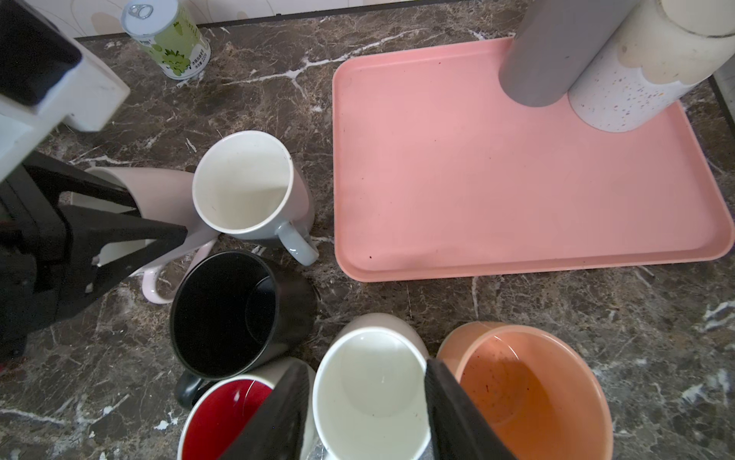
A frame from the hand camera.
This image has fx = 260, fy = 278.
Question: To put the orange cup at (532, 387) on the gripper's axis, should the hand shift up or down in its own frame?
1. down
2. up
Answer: 1

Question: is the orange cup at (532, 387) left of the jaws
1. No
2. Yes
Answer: 1

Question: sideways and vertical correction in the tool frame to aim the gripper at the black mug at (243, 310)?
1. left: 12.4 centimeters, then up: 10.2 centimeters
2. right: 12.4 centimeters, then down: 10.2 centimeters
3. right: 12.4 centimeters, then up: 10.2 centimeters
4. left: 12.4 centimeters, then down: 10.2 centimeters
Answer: 4

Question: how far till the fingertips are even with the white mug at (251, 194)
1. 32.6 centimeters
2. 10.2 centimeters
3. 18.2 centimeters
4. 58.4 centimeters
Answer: 3

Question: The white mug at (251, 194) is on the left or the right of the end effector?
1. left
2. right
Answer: 1

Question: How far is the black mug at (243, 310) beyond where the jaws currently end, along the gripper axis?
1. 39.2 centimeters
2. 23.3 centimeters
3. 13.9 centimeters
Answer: 3

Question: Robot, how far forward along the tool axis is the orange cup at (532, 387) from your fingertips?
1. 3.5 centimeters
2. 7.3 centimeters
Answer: 2

